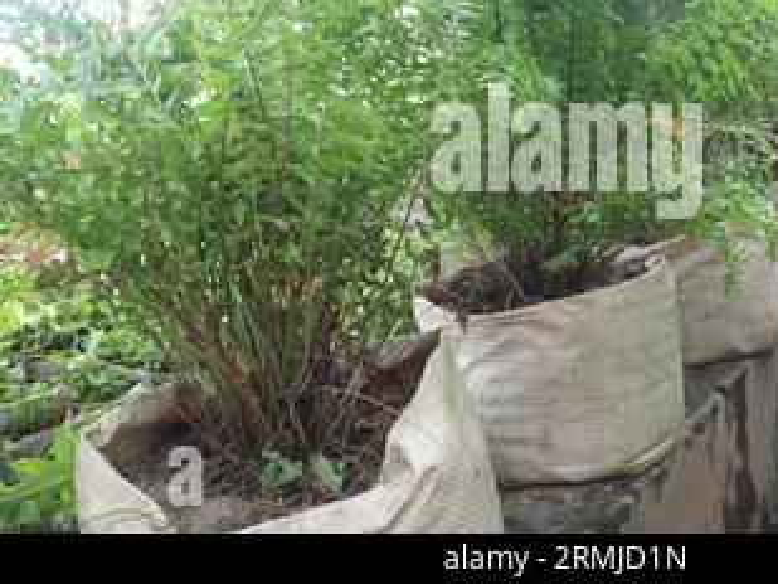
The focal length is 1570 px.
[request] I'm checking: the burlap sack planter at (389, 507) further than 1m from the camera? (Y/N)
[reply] Y
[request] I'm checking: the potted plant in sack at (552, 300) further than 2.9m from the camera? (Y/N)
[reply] N
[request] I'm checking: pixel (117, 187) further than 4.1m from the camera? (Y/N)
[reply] N
